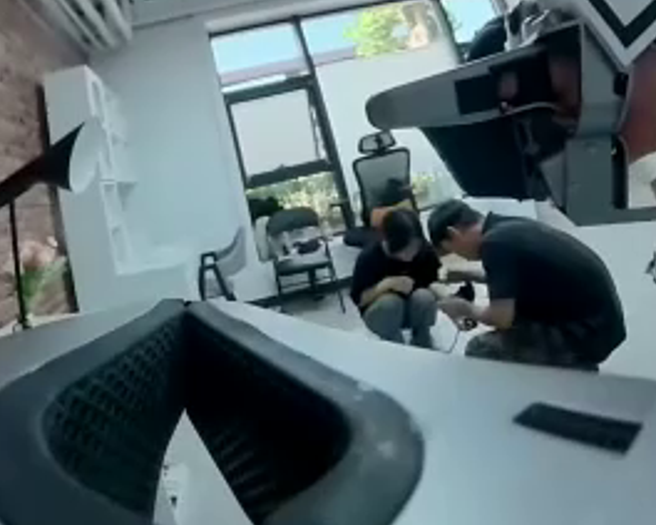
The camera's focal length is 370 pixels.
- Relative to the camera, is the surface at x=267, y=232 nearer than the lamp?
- No.
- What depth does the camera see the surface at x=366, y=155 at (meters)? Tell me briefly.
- 3.30 m, roughly.
